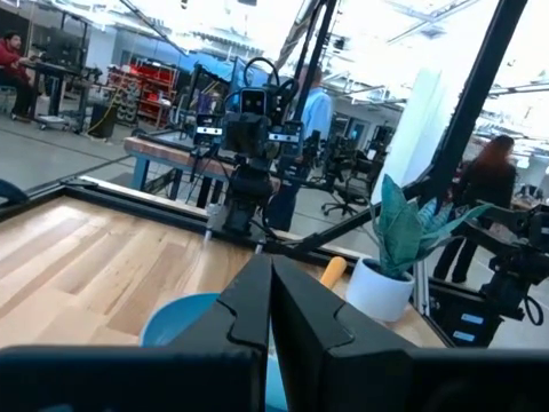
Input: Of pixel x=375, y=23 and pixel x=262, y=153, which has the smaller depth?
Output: Pixel x=262, y=153
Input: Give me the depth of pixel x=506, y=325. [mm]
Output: 878mm
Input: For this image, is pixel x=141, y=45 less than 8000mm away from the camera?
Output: Yep
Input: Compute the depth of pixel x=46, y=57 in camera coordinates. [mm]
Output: 4471mm
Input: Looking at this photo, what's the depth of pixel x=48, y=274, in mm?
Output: 445mm
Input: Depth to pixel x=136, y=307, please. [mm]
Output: 440mm
